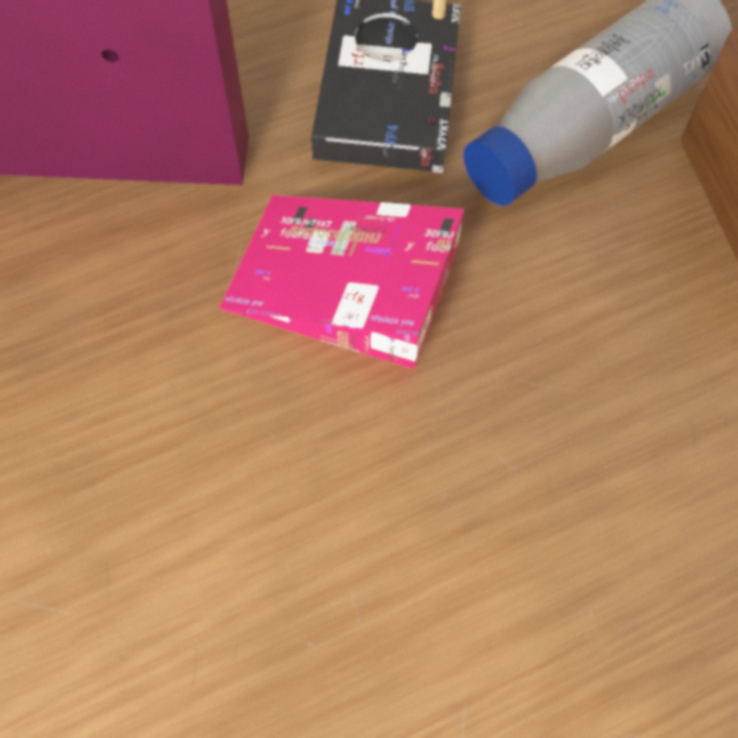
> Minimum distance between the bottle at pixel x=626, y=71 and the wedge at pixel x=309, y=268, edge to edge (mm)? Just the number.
23
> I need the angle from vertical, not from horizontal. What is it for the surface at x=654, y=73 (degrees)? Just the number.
47
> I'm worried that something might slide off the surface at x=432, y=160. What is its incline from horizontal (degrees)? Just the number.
90
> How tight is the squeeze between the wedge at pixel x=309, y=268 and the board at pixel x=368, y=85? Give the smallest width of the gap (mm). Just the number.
24
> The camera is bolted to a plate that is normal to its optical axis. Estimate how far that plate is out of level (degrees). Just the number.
26
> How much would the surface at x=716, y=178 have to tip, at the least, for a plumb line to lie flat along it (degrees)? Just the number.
0
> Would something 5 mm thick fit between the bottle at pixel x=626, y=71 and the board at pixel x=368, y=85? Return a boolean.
True
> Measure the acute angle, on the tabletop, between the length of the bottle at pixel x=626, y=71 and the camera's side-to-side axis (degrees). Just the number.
40
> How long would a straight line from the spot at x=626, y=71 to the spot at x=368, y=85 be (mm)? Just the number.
110
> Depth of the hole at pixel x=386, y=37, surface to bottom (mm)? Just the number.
5
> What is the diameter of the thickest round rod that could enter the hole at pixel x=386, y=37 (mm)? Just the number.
29
